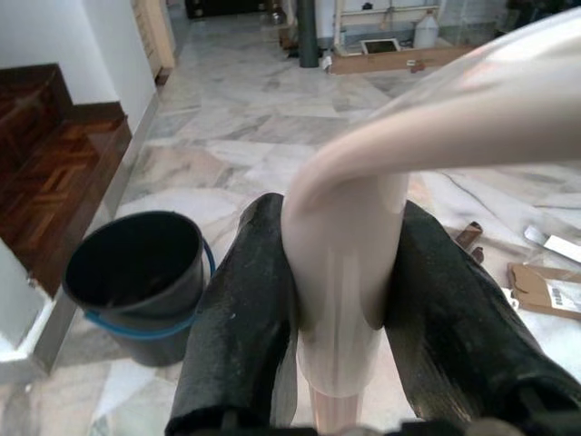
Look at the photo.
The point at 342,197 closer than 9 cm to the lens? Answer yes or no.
yes
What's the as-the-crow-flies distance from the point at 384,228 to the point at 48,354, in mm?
approx. 1063 mm
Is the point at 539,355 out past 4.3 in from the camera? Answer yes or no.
no
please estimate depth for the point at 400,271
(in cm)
approx. 7.1 cm
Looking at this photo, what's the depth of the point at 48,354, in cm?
approx. 87.1 cm
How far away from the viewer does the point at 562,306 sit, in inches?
approx. 35.9 in
